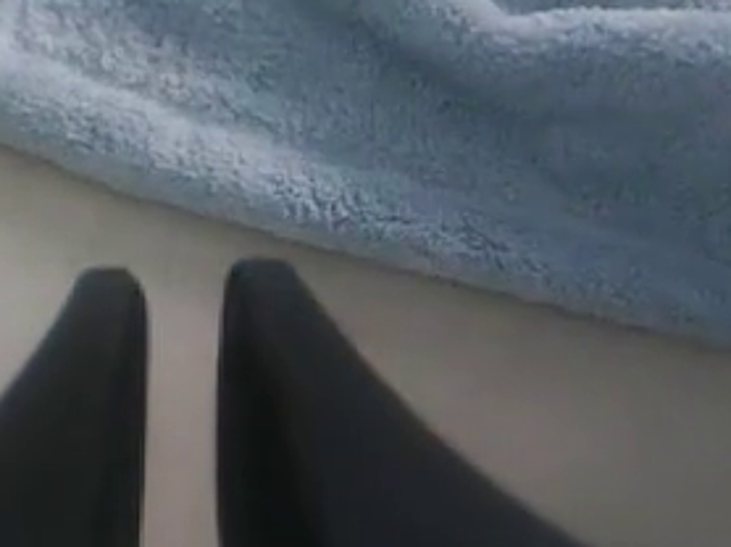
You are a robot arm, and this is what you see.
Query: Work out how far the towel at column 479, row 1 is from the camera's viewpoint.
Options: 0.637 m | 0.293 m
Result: 0.293 m
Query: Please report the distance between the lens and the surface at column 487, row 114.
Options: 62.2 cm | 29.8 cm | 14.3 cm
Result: 29.8 cm
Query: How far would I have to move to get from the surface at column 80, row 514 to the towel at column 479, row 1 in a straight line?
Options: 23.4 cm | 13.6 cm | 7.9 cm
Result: 23.4 cm
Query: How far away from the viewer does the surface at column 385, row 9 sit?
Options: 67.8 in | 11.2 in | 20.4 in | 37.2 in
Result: 11.2 in
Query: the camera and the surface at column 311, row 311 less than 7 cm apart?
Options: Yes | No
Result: No
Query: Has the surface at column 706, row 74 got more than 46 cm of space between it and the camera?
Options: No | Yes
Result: No
